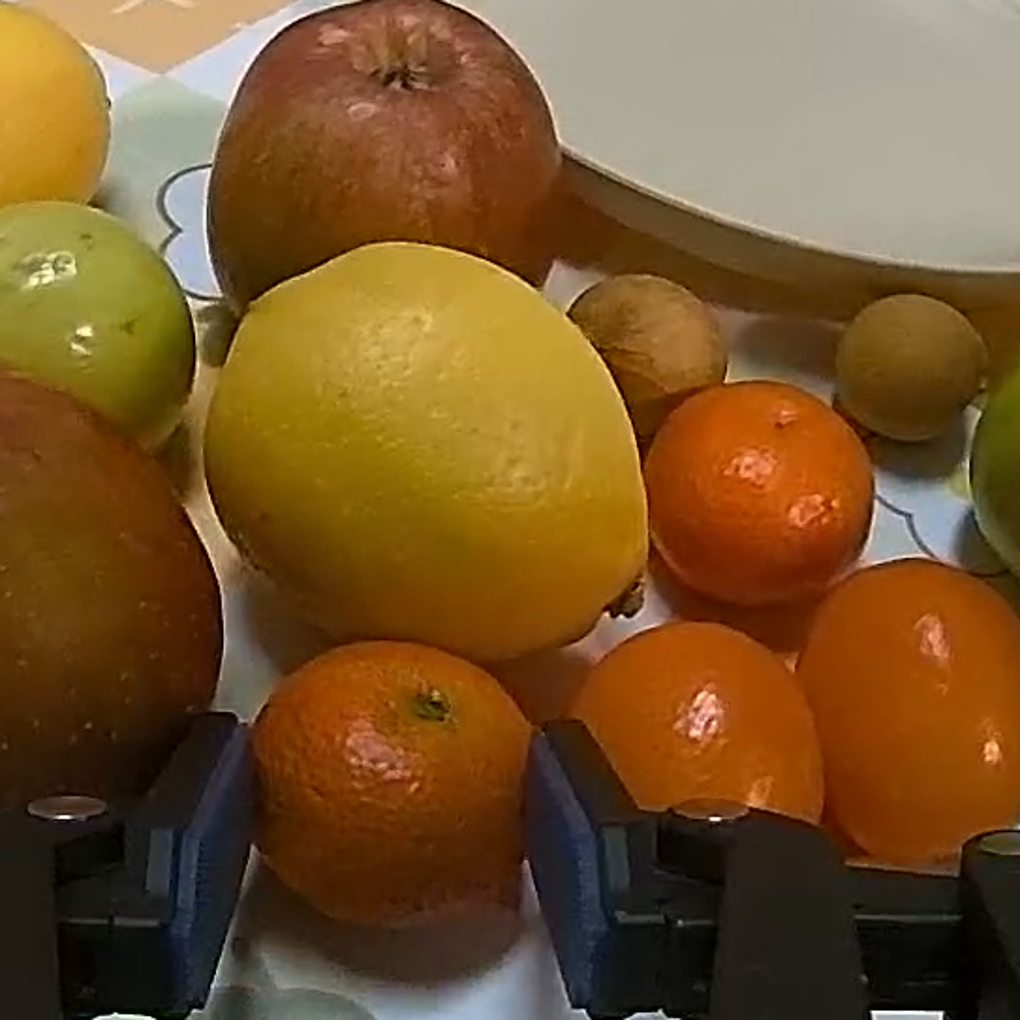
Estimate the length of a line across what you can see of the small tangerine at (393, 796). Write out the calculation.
Physical size ≈ 3.3 cm
Edges: (393, 641), (393, 927)
Size in the image = 927 - 641 = 286 px
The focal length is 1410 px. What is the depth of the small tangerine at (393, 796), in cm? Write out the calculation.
Depth = focal length * physical size / size in the image = 1410 * 3.3 / 286 = 16.3 cm
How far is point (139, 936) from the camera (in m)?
0.101
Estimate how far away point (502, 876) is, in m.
0.154
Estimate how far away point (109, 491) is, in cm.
15.7
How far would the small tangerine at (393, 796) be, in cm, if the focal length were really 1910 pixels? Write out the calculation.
Depth = focal length * physical size / size in the image = 1910 * 3.3 / 286 = 22.0 cm
